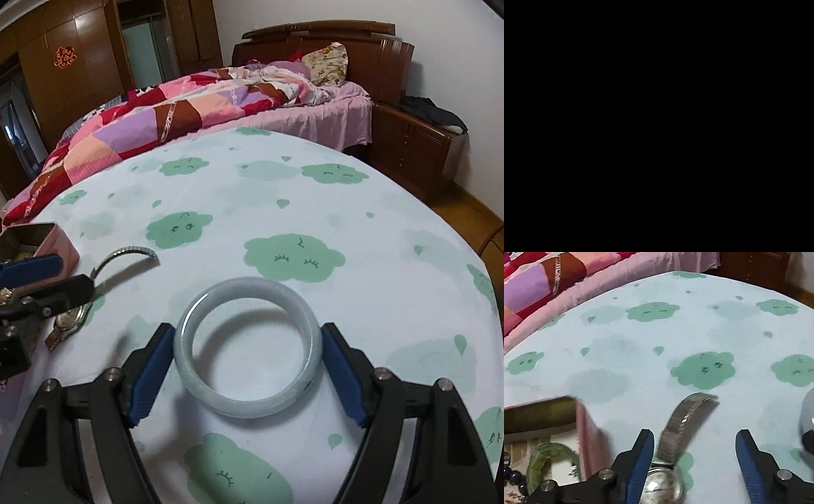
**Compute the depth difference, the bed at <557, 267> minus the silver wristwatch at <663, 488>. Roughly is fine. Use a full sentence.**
The offset in depth of the bed at <557, 267> relative to the silver wristwatch at <663, 488> is 54 cm.

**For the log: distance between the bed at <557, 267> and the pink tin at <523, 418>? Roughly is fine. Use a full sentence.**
The estimated distance from the pink tin at <523, 418> to the bed at <557, 267> is 77 cm.

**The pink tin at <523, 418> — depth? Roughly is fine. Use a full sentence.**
In this image, the depth of the pink tin at <523, 418> is roughly 15 cm.

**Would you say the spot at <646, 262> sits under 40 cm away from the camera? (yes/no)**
No.

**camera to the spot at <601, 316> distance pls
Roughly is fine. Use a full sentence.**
The z-distance from the camera to the spot at <601, 316> is 27 cm.

